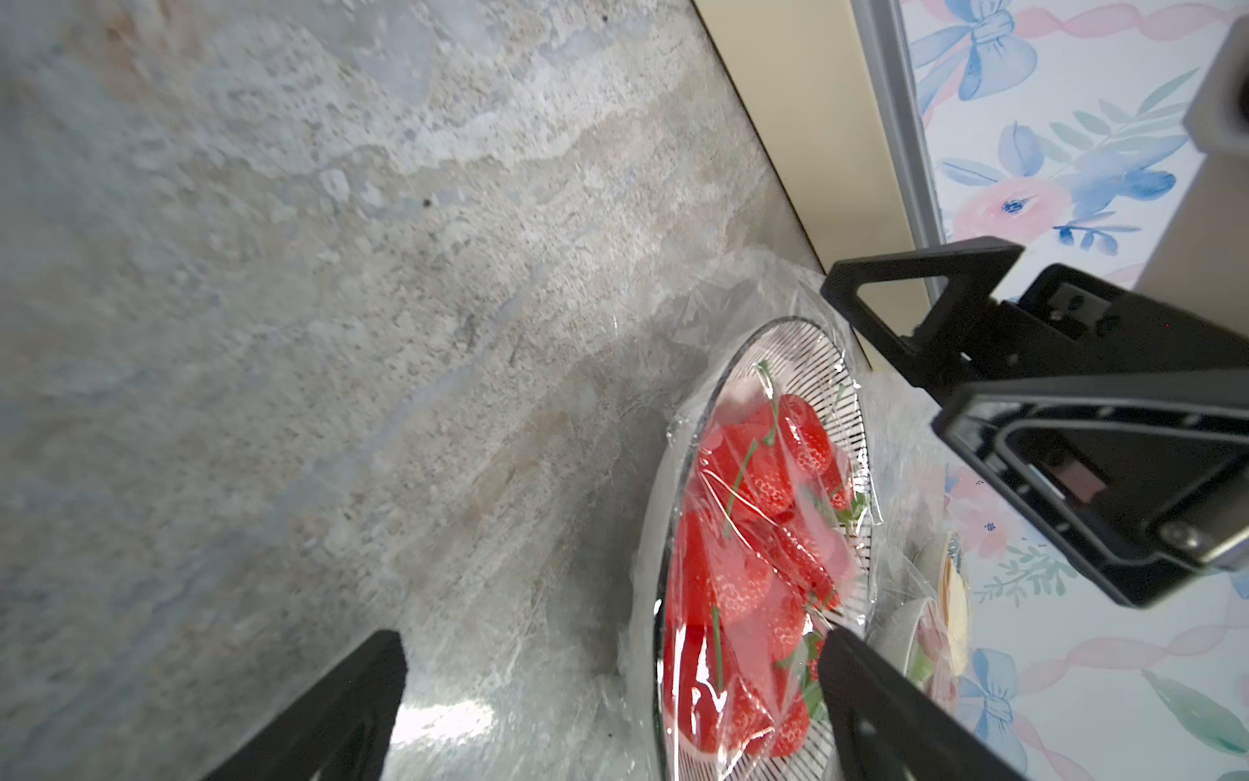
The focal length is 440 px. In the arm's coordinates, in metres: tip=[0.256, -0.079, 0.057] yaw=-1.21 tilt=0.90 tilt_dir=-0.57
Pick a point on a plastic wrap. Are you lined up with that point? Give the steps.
Plastic wrap: at (752, 571)
Spot straight below the gripper: (506, 586)
Offset right in the picture ≈ 0.083 m
Offset up in the picture ≈ -0.009 m (measured parallel to the ground, though from here the point appears above the landing spot)
Picture right, in the arm's axes = (cos(yaw), sin(yaw)) = (cos(-1.21), sin(-1.21)) = (0.353, -0.936)
Picture up, in the arm's axes = (-sin(yaw), cos(yaw)) = (0.936, 0.353)
Move = offset right · picture right + offset up · picture up = 0.083 · (0.353, -0.936) + (-0.009) · (0.936, 0.353) = (0.021, -0.081) m
Goal = tip + move = (0.256, -0.079) + (0.021, -0.081) = (0.277, -0.160) m
Distance to move = √(0.021² + (-0.081)²) = 0.084 m
Lined up (within 0.02 m)? 0.084 ≥ 0.02, so no
